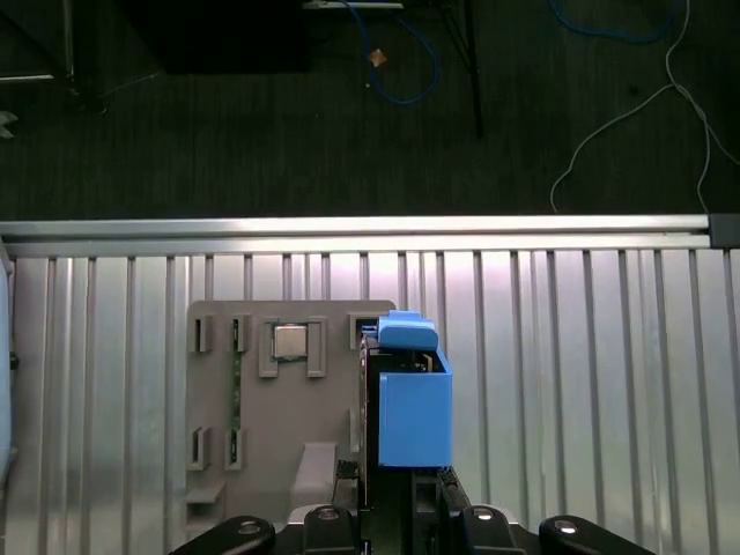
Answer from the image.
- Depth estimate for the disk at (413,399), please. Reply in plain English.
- Roughly 12 cm.
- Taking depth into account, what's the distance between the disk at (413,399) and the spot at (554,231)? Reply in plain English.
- Looks like 42 cm.
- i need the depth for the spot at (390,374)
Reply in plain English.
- The spot at (390,374) sits about 12 cm away.
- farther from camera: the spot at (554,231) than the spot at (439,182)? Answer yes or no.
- no
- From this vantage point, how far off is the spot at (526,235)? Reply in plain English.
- Roughly 49 cm.
